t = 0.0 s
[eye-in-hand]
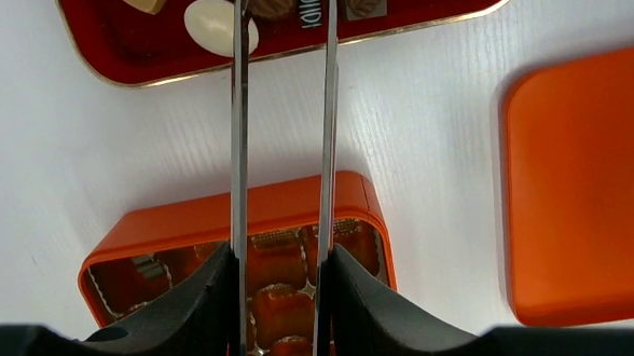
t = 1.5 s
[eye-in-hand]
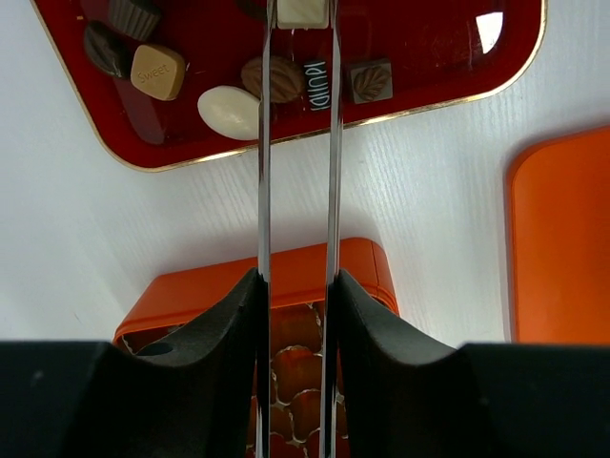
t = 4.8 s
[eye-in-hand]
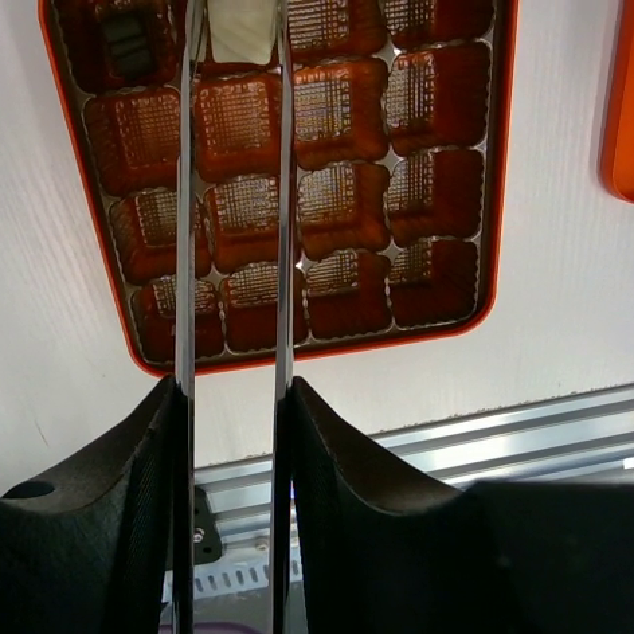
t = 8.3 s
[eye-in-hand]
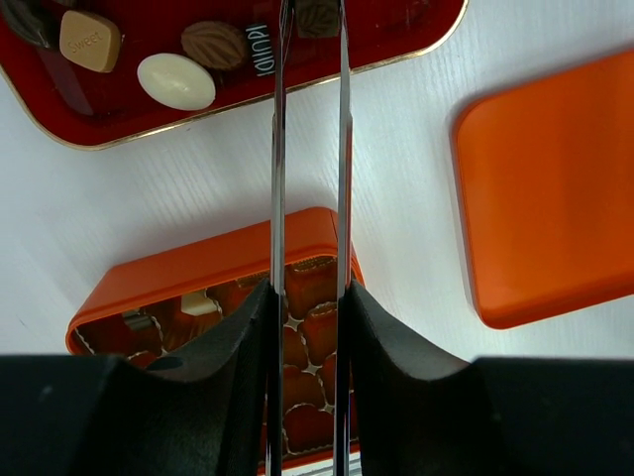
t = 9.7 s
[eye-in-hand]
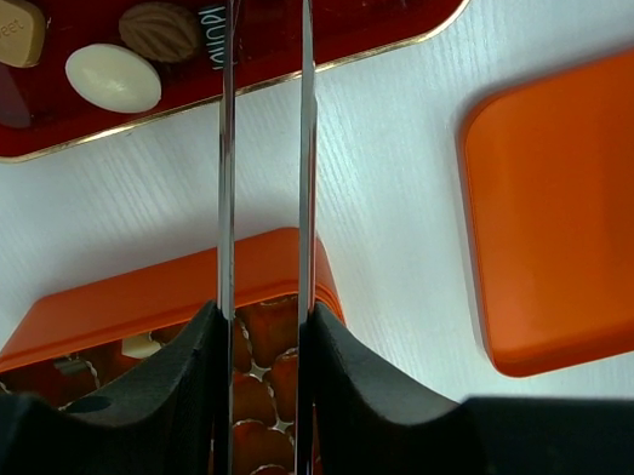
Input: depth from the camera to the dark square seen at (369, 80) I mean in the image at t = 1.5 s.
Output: Measured from the camera, the dark square seen at (369, 80) is 7.6 inches away.
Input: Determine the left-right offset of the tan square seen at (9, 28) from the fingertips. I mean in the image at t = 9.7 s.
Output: The lateral move that lines the hand up with the tan square seen at (9, 28) is 4.2 inches left.
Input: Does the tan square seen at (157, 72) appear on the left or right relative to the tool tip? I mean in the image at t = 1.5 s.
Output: To reach the tan square seen at (157, 72), the hand has to go left.
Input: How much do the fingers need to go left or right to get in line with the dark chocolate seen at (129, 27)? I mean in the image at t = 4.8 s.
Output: Centering the tool tip on the dark chocolate seen at (129, 27) calls for a sideways translation of 1.7 inches left.
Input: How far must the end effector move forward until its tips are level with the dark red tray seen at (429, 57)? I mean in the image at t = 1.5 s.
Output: Depth-wise, along the approach, the dark red tray seen at (429, 57) lies in front of the fingers by 4.5 inches.
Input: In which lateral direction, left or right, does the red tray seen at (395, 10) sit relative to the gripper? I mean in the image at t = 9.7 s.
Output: To line up with the red tray seen at (395, 10), the gripper must shift right.
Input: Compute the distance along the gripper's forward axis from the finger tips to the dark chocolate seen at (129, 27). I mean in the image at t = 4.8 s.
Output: Depth-wise, along the approach, the dark chocolate seen at (129, 27) lies in front of the fingers by 6.0 inches.
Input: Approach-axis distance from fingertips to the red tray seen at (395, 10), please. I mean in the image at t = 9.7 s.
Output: Along the tool axis, the red tray seen at (395, 10) sits beyond the tool tip by 5.1 inches.
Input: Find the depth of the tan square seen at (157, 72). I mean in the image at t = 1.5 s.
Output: From where the picture was taken, the tan square seen at (157, 72) is about 7.9 inches away.
